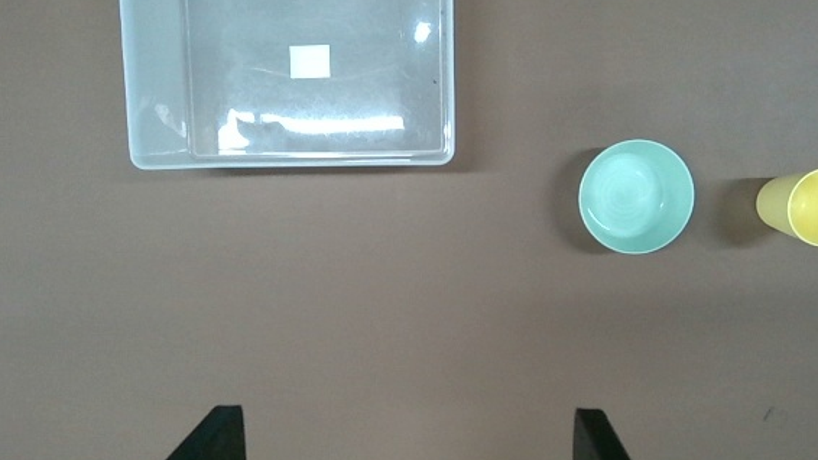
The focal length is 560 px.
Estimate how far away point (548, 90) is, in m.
0.618
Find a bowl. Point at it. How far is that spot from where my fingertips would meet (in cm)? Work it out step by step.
Where the fingertips would meet: at (408, 442), depth ≈ 16.4 cm
Bowl: at (636, 187), depth ≈ 62.4 cm
Forward = object depth - fingertip depth = 62.4 - 16.4 = 46.0 cm
Right of the fingertips ≈ 22.5 cm
Down from the fingertips ≈ -11.0 cm
Distance = √(forward² + right² + down²) = √(46.0² + 22.5² + (-11.0)²) = 52.4 cm
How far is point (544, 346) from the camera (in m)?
0.647
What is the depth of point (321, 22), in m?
0.620
